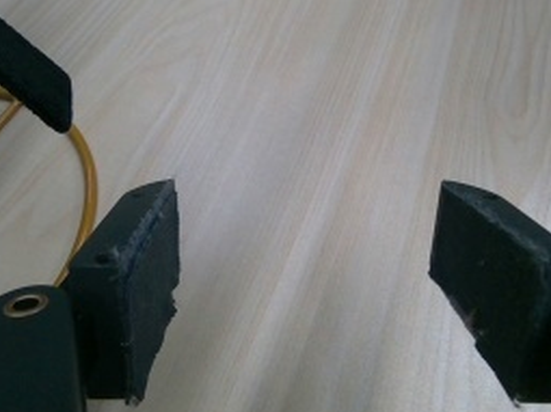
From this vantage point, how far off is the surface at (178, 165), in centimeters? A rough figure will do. In camera coordinates, the surface at (178, 165) has a depth of 21 centimeters.
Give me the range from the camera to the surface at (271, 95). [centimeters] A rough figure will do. The estimated depth of the surface at (271, 95) from the camera is 23 centimeters.
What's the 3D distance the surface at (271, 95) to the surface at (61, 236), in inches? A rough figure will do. The actual distance between the surface at (271, 95) and the surface at (61, 236) is close to 5 inches.
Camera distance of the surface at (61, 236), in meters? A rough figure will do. The distance between the lens and the surface at (61, 236) is 0.19 meters.
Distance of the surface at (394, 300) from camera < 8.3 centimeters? no
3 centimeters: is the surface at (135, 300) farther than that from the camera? yes
